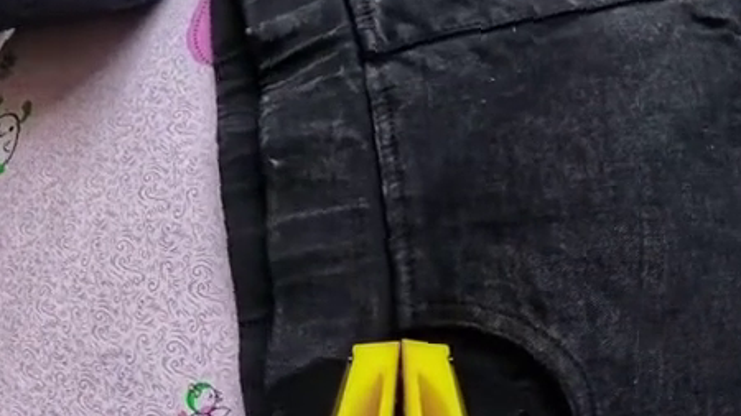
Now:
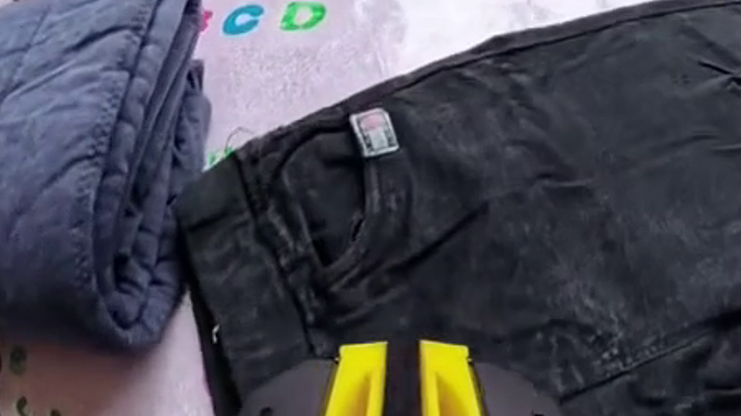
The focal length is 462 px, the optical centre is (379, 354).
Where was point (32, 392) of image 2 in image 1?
[10, 89]
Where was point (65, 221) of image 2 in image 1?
out of view
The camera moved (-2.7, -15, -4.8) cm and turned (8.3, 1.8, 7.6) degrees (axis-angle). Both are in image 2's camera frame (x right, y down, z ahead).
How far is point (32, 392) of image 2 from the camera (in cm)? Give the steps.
In image 1: (10, 89)
Lens distortion: too large to triangulate
Depth by eye ≈ 30.4 cm
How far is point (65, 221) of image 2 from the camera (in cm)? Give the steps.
In image 1: out of view, so can't triangulate
Depth by eye ≈ 19.6 cm
